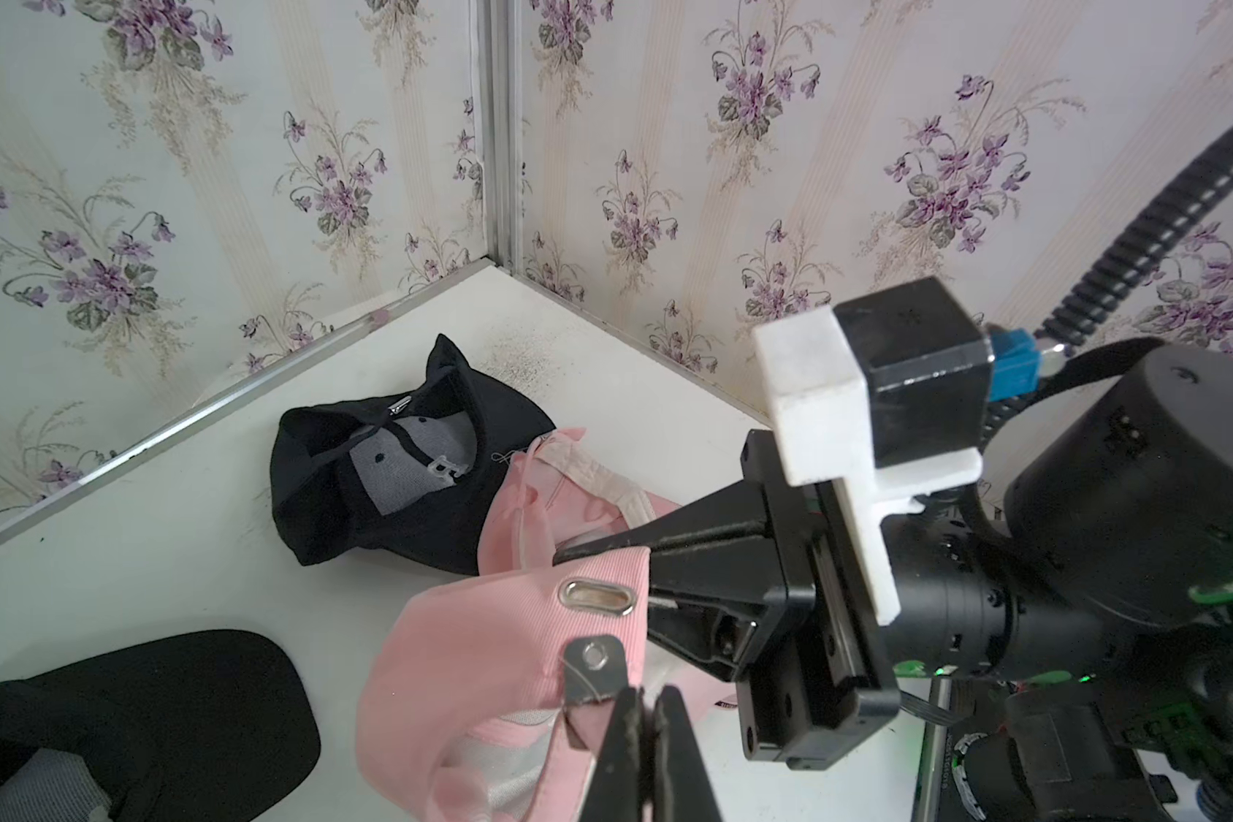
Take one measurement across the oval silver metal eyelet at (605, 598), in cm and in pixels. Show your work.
True size ≈ 2.6 cm
Endpoints: (557, 591), (635, 603)
Size in the image = √((635 − 557)² + (603 − 591)²) = 79 px
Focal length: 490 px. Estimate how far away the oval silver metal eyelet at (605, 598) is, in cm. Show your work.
Depth = focal length × true size ÷ size in the image = 490 × 2.6 ÷ 79 = 16.1 cm
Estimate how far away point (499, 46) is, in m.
0.59
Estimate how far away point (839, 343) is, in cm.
11.1
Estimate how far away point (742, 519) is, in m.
0.17
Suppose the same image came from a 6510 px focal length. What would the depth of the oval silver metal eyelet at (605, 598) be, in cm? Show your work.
Depth = focal length × true size ÷ size in the image = 6510 × 2.6 ÷ 79 = 214.3 cm
